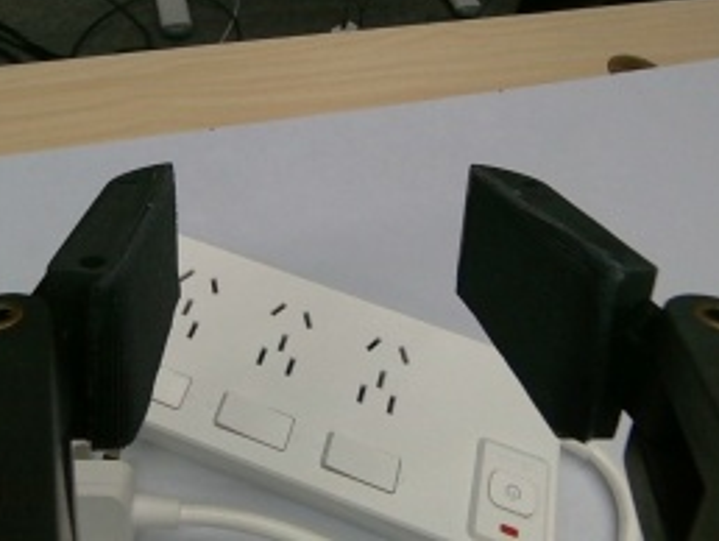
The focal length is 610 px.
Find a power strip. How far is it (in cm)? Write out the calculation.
Position in the image: (324, 397)
Edge pixels: (324, 507), (394, 313)
Apparent size = sqrt((394 - 324)**2 + (507 - 313)**2) = 206 px
Actual size ~ 8.5 cm
Distance from the camera = focal length * actual size / apparent size = 610 * 8.5 / 206 = 25.2 cm
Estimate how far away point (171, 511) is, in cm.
21.4
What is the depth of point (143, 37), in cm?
130.5
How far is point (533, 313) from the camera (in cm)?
9.0
